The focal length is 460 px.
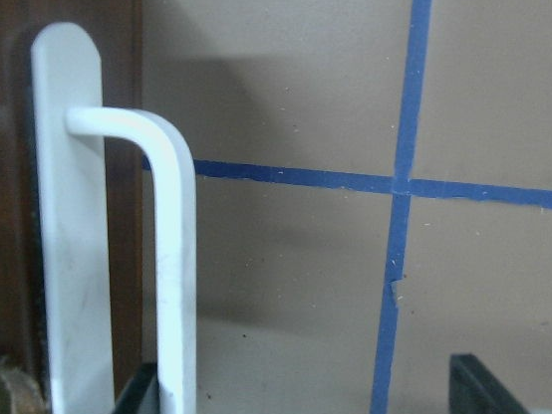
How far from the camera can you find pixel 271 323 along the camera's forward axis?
0.288 m

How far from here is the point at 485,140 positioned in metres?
0.243

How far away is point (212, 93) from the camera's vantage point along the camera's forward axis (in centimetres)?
27.2

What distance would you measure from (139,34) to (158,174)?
178mm

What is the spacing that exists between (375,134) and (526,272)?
0.109 meters

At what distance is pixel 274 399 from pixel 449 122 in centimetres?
19.8

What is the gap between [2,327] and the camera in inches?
5.09

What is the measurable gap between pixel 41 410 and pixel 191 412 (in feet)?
0.153

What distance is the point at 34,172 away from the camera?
14.0cm

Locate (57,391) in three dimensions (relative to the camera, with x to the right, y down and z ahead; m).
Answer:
(-0.068, 0.058, 0.144)

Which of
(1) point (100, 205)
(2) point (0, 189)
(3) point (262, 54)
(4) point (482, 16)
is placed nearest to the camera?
(2) point (0, 189)

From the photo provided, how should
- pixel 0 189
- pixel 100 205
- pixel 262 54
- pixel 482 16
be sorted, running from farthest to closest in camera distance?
pixel 262 54
pixel 482 16
pixel 100 205
pixel 0 189

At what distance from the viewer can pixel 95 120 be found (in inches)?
5.36

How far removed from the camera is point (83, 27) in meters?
0.173

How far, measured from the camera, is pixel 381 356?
27.6 centimetres

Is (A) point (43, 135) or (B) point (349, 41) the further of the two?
(B) point (349, 41)

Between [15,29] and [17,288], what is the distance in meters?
0.074

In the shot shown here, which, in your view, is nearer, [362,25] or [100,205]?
[100,205]

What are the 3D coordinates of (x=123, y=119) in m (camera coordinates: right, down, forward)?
(-0.044, -0.025, 0.133)

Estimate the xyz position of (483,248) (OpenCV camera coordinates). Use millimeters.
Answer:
(113, 22, 253)

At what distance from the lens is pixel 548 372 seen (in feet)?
0.839

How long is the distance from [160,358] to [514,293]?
0.201m

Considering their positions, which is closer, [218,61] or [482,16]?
[482,16]
